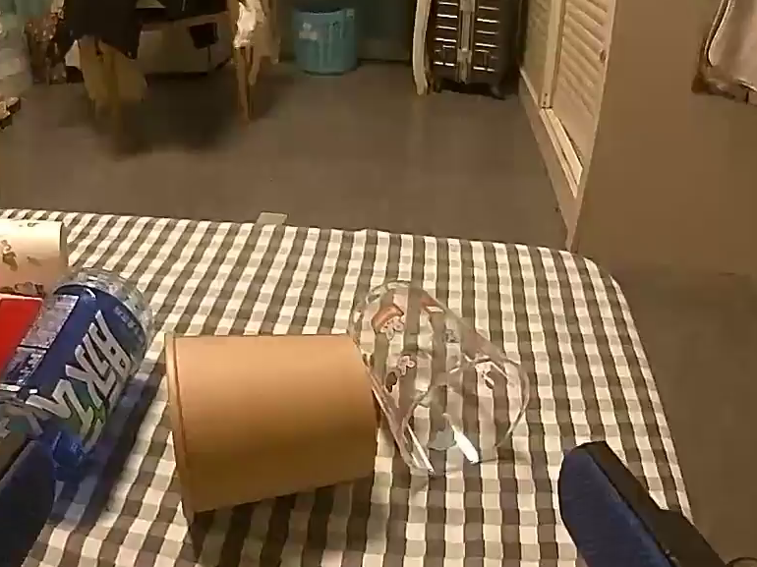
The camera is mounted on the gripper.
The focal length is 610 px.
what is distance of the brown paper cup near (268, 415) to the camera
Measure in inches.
approx. 9.7 in
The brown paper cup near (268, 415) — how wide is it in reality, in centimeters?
approx. 8.7 cm
